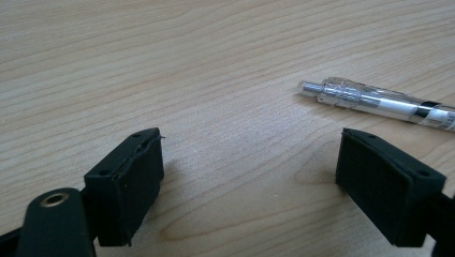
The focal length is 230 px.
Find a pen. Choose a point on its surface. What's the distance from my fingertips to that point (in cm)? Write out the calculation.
Where the fingertips would meet: pixel (247, 144), depth ≈ 11.4 cm
Pen: pixel (343, 93), depth ≈ 11.6 cm
Ahead = object depth - fingertip depth = 11.6 - 11.4 = 0.2 cm
Right of the fingertips ≈ 4.8 cm
Down from the fingertips ≈ -2.5 cm
Straight-line distance = √(ahead² + right² + down²) = √(0.2² + 4.8² + (-2.5)²) = 5.4 cm
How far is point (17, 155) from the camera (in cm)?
10.8
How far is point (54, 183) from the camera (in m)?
0.102
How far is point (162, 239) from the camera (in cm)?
9.1
